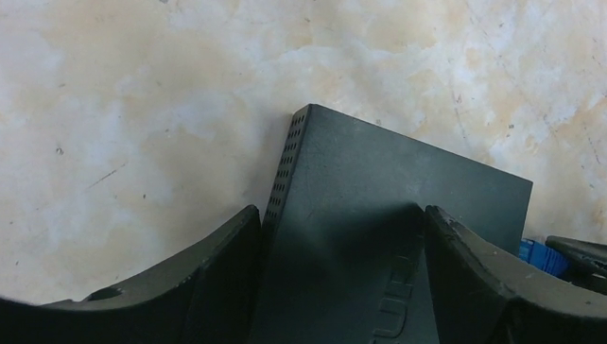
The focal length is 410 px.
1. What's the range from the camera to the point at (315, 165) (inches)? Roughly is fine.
Approximately 5 inches.
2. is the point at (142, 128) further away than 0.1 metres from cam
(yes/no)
Yes.
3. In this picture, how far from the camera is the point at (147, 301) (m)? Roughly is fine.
The camera is 0.07 metres from the point at (147, 301).
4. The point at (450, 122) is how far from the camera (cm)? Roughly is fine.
Roughly 18 centimetres.
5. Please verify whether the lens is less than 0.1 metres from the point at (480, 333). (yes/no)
Yes.
